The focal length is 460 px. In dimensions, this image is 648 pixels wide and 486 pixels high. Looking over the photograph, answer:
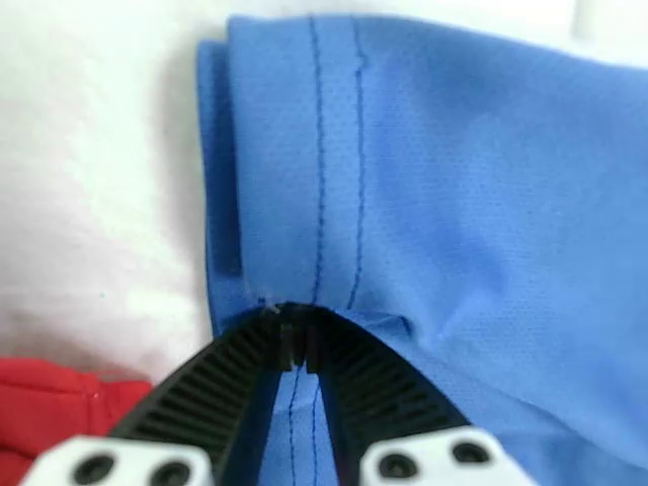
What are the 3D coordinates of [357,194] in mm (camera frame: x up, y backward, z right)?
(11, -103, 8)

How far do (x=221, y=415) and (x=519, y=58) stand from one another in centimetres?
10.3

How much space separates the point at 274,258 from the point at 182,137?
0.036 metres

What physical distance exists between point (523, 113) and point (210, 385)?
9.6 centimetres

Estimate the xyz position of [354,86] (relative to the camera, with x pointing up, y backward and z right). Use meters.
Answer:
(0.034, -0.099, 0.007)

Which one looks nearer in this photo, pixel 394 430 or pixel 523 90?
pixel 394 430

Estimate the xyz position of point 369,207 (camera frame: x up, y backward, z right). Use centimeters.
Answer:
(0.8, -10.5, 1.0)

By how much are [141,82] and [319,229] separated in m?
0.052

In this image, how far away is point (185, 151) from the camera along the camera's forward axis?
0.110 meters

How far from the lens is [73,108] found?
10.4 centimetres

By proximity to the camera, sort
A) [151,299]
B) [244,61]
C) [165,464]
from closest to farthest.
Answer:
[165,464] < [244,61] < [151,299]

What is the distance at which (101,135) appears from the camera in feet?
0.349

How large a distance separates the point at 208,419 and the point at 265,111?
0.206 ft

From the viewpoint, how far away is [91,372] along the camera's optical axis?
0.143m

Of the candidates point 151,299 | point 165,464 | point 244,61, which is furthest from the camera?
point 151,299

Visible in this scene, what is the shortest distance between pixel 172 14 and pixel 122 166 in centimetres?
3.7

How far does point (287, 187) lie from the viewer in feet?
0.332

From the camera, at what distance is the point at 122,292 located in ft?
0.422

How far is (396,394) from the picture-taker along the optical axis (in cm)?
8.9

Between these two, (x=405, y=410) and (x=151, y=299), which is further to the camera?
(x=151, y=299)

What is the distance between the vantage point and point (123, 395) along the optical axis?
13.3 cm

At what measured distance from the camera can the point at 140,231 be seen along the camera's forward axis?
119 mm
